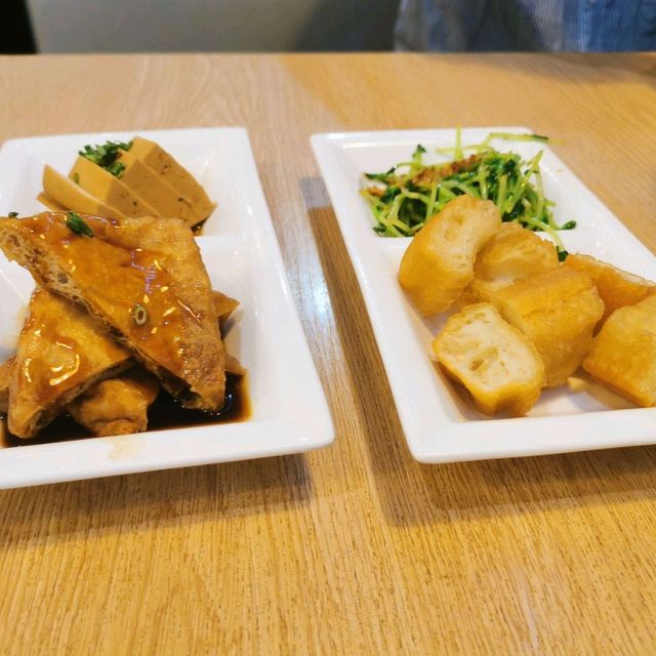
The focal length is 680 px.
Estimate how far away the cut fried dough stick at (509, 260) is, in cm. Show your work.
Edge pixels: (460, 302), (558, 252)
Physical size ≈ 5.1 cm
Size in pixels = √((558 − 460)² + (302 − 252)²) = 110 px
Depth = focal length × physical size / size in pixels = 680 × 5.1 / 110 = 31.5 cm
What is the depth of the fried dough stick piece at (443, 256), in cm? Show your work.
Edge pixels: (481, 199), (421, 314)
Physical size ≈ 6.0 cm
Size in pixels = √((481 − 421)² + (314 − 199)²) = 130 px
Depth = focal length × physical size / size in pixels = 680 × 6.0 / 130 = 31.4 cm
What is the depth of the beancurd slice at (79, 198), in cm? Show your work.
Edge pixels: (44, 166), (121, 217)
Physical size ≈ 5.0 cm
Size in pixels = √((121 − 44)² + (217 − 166)²) = 92 px
Depth = focal length × physical size / size in pixels = 680 × 5.0 / 92 = 37.0 cm
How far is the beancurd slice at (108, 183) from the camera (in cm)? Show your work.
Edge pixels: (76, 160), (158, 216)
Physical size ≈ 5.4 cm
Size in pixels = √((158 − 76)² + (216 − 160)²) = 99 px
Depth = focal length × physical size / size in pixels = 680 × 5.4 / 99 = 37.1 cm
